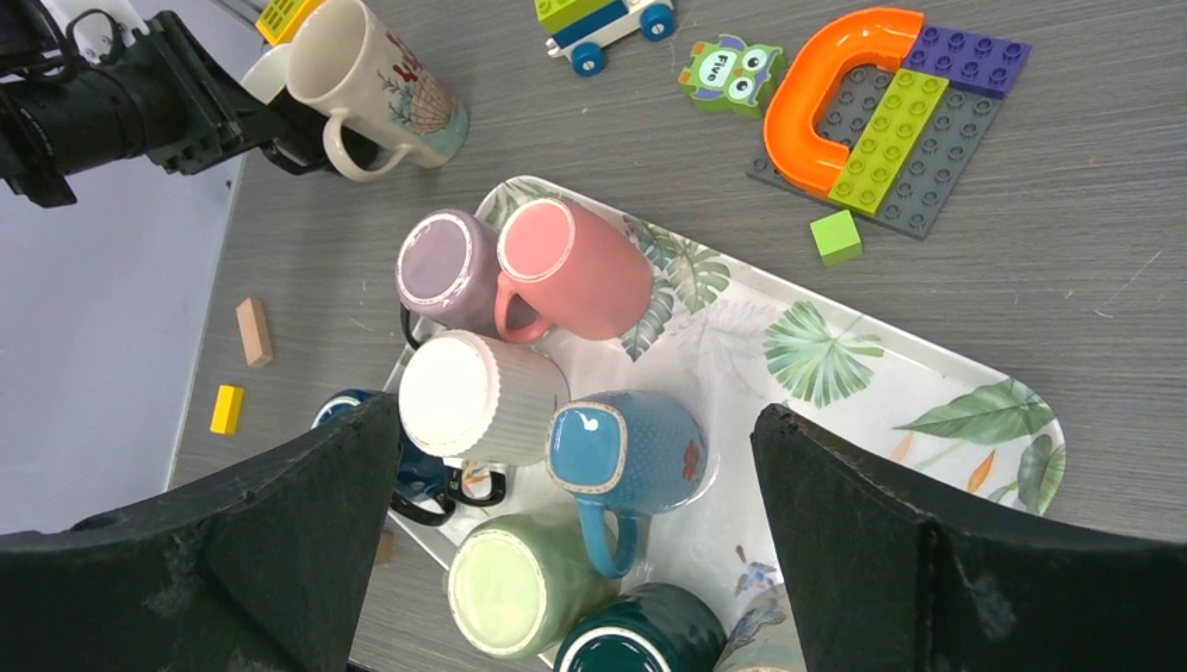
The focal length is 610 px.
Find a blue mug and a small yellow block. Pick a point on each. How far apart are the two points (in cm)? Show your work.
Blue mug: pixel (426, 479), depth ≈ 47.7 cm
Small yellow block: pixel (224, 423), depth ≈ 63.6 cm
Gap across the image ≈ 25.8 cm
Depth gap = 63.6 - 47.7 = 15.9 cm
Total distance = √(gap across the image² + depth gap²) = √(25.8² + 15.9²) = 30.3 cm
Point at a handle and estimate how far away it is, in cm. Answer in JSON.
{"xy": [612, 566], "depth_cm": 36.5}
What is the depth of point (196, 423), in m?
0.674
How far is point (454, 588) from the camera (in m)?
0.374
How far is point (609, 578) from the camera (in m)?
0.395
